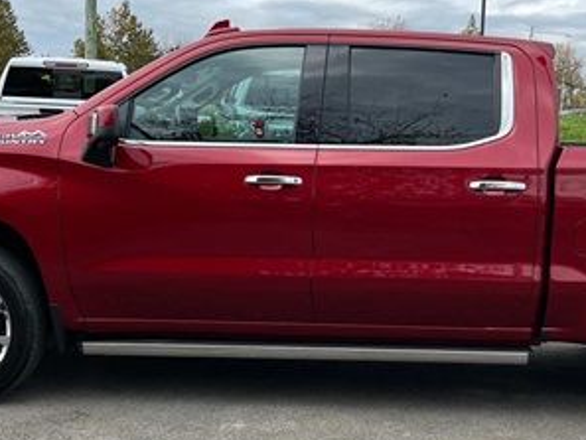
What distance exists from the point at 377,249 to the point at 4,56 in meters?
55.5

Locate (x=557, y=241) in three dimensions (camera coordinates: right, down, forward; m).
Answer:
(1.31, 0.10, 4.83)

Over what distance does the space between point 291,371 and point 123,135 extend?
1.73m

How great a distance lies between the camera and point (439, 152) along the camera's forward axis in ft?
16.0

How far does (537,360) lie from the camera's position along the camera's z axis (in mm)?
6282

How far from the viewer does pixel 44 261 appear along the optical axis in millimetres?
5108

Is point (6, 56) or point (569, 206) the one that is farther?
point (6, 56)

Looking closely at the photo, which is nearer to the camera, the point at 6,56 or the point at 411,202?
the point at 411,202

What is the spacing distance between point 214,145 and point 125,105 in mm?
484

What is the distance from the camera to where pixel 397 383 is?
564cm

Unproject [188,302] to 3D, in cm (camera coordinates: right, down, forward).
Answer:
(-53, 42, 508)

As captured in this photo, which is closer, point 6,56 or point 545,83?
point 545,83

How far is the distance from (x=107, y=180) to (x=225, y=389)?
1.33 m

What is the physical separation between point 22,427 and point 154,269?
3.24 ft

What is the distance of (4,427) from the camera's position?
4.86 metres

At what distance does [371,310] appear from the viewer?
5.00m

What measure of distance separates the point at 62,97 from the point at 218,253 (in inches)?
369

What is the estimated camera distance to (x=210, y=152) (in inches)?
197

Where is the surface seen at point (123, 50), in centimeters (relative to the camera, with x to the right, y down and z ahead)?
(-875, -876, 5397)

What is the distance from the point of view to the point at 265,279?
499 centimetres

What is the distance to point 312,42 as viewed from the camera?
5142 mm
